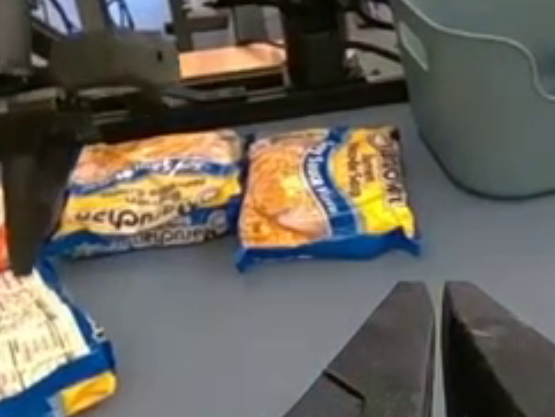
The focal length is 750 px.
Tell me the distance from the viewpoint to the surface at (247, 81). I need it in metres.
0.645

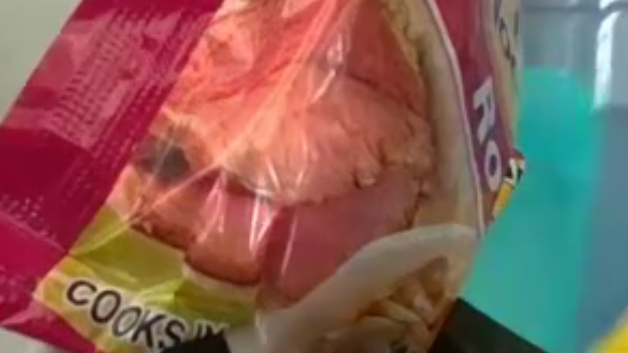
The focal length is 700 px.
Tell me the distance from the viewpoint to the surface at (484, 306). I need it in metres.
0.300

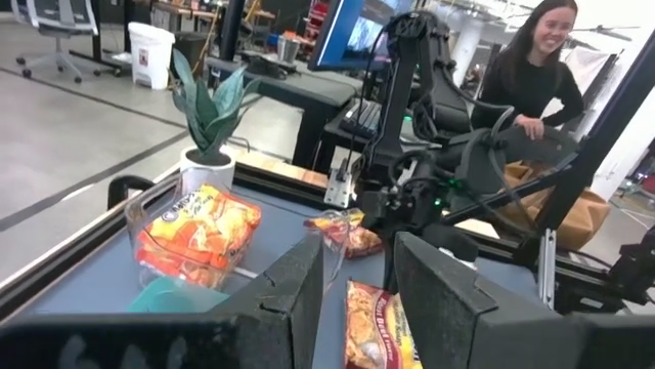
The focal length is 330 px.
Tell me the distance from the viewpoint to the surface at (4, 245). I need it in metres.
1.386

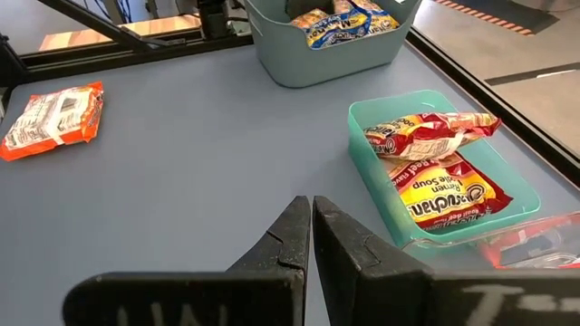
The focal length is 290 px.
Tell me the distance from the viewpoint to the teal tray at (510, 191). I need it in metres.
0.300

